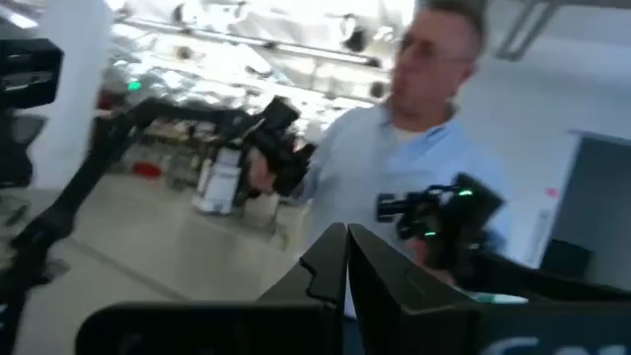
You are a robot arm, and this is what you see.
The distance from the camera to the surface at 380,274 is 6.8 centimeters.
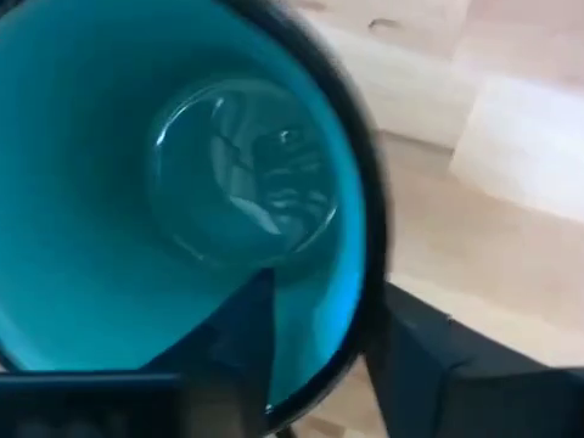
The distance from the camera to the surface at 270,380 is 9.6 centimeters.
